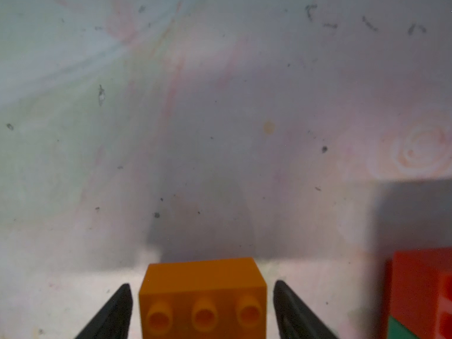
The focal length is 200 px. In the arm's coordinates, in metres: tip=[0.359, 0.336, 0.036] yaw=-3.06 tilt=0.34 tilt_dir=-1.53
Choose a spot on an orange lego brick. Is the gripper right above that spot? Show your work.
Orange lego brick: at (202, 301)
Spot straight below the gripper: (199, 290)
Gap right in the image ≈ 0.000 m
Gap up in the image ≈ 0.010 m, after correcting for the viewing angle (in raw pixels, the point is below the landing spot)
Image right, in the arm's axes = (cos(yaw), sin(yaw)) = (cos(-3.06), sin(-3.06)) = (-0.997, -0.082)
Image up, in the arm's axes = (-sin(yaw), cos(yaw)) = (0.082, -0.997)
Move = gap right × image right + gap up × image up = 0.000 × (-0.997, -0.082) + 0.010 × (0.082, -0.997) = (0.001, -0.010) m
Target = tip + move = (0.359, 0.336) + (0.001, -0.010) = (0.360, 0.326) m
Distance to move = √(0.001² + (-0.010)²) = 0.010 m
Lined up (within 0.02 m)? 0.010 < 0.02, so yes
